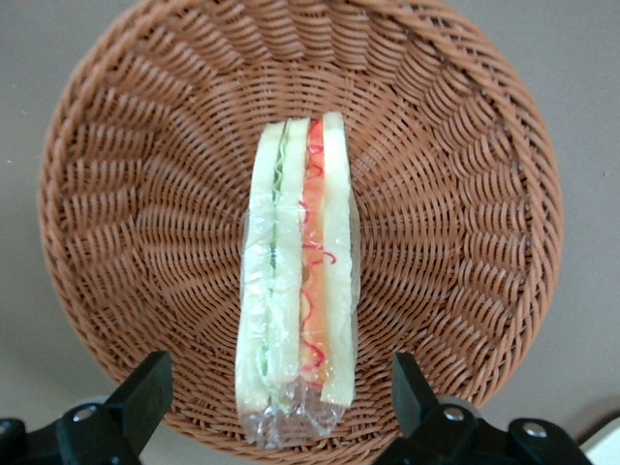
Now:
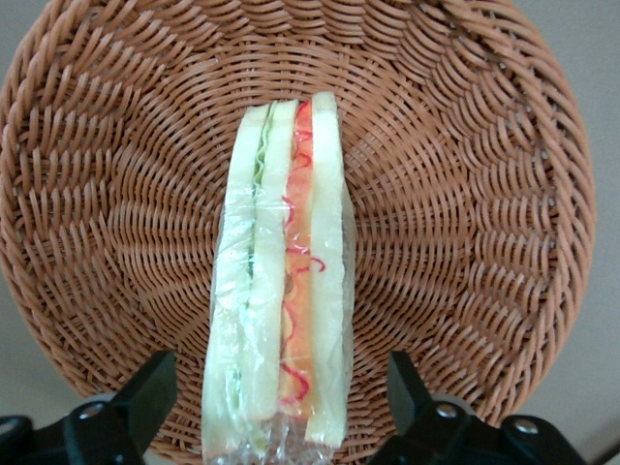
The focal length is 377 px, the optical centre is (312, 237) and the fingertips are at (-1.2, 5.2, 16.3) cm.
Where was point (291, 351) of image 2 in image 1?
[309, 327]
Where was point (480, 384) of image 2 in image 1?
[469, 366]
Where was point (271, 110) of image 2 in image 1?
[287, 127]
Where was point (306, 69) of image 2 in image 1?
[316, 91]
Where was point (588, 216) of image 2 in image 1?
[557, 219]
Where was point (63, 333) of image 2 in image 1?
[97, 323]
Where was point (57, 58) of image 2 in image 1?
[104, 82]
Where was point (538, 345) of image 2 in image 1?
[517, 330]
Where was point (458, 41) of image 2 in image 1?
[447, 71]
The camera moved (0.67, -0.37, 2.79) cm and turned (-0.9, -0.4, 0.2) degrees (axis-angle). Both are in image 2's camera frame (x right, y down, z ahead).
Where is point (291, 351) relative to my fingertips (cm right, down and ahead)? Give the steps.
In image 1: (309, 327)
Lens distortion: small
Without the rotation = (309, 327) rotated by (0.9, 0.4, -0.2) degrees = (312, 321)
Disparity in y = 321 - 351 = -30 px
Pixels from centre = 321 - 237 = 84 px
Depth = (focal length × move down - pixels from centre × move ahead) / disparity = (377 × (-0.37) - 84 × 2.79) / (-30) = (-139.49 - 234.36) / (-30) = -373.85 / (-30) = 12.5 cm
Right of the camera = (x - centre x) × depth / focal length = (291 - 312) × 12.5 / 377 = -0.7 cm
Down from the camera = (y - centre y) × depth / focal length = (351 - 237) × 12.5 / 377 = 3.8 cm
From the fingertips = (right, down, depth) - fingertips = (-0.7, 3.8, 12.5) - (-1.2, 5.2, 16.3) = (0.5, -1.4, -3.8) cm
Between the fingers? no
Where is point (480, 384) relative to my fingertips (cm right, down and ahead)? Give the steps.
In image 1: (469, 366)
Lens distortion: small
Without the rotation = (469, 366) rotated by (0.9, 0.4, -0.2) degrees = (472, 359)
Disparity in y = 359 - 384 = -25 px
Pixels from centre = 359 - 237 = 122 px
Depth = (focal length × move down - pixels from centre × move ahead) / disparity = (377 × (-0.37) - 122 × 2.79) / (-25) = (-139.49 - 340.38) / (-25) = -479.87 / (-25) = 19.2 cm
Right of the camera = (x - centre x) × depth / focal length = (480 - 312) × 19.2 / 377 = 8.6 cm
Down from the camera = (y - centre y) × depth / focal length = (384 - 237) × 19.2 / 377 = 7.5 cm
From the fingertips = (right, down, depth) - fingertips = (8.6, 7.5, 19.2) - (-1.2, 5.2, 16.3) = (9.8, 2.3, 2.9) cm
Between the fingers? no
